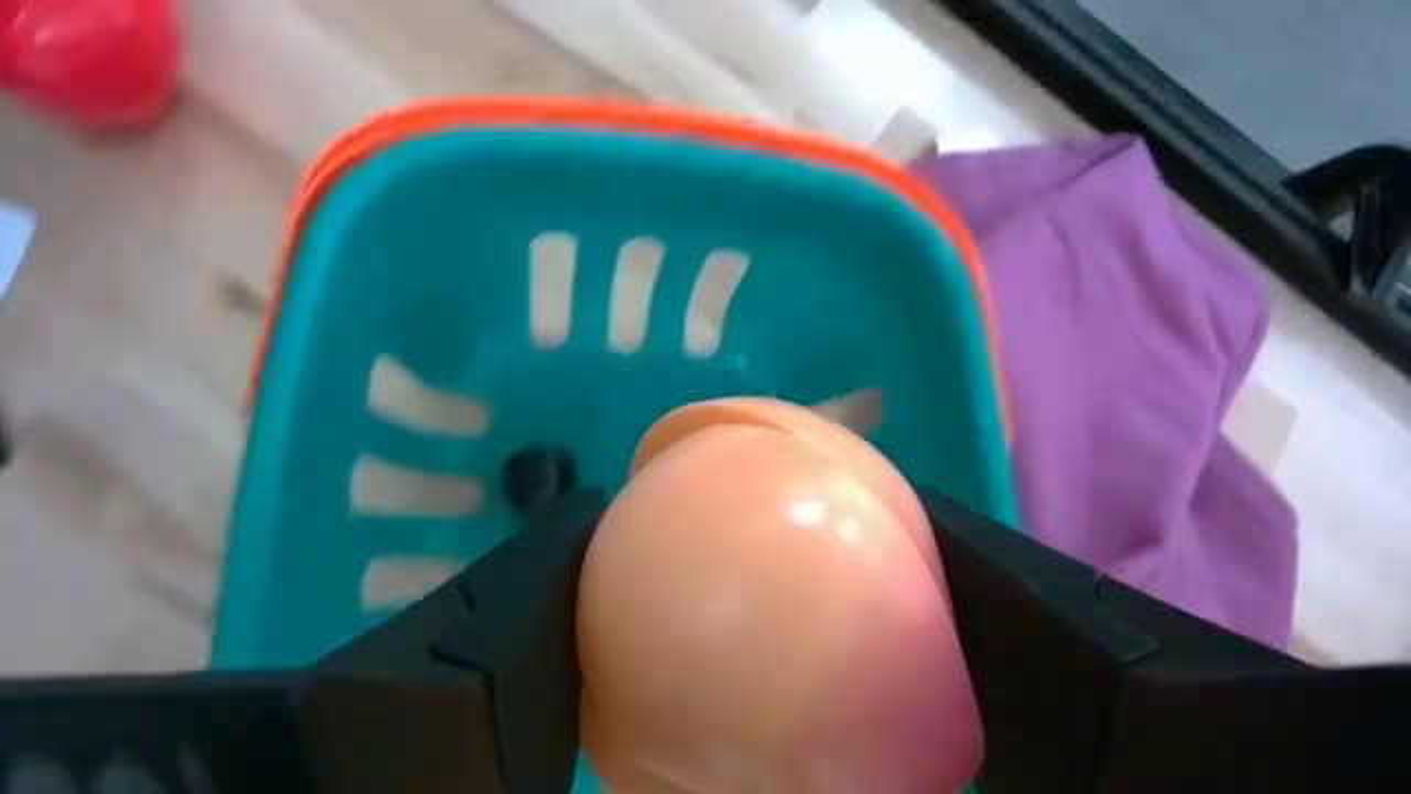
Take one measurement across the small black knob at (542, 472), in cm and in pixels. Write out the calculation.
Physical size ≈ 2.2 cm
Opposite edges: (506, 490), (569, 459)
Apparent size = √((569 − 506)² + (490 − 459)²) = 70 px
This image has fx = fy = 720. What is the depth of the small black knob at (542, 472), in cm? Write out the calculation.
Depth = focal length × physical size / apparent size = 720 × 2.2 / 70 = 22.6 cm
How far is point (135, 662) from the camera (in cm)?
20.9
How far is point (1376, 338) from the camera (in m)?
0.328
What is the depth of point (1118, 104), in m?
0.308
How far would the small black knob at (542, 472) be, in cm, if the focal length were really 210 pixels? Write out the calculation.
Depth = focal length × physical size / apparent size = 210 × 2.2 / 70 = 6.6 cm
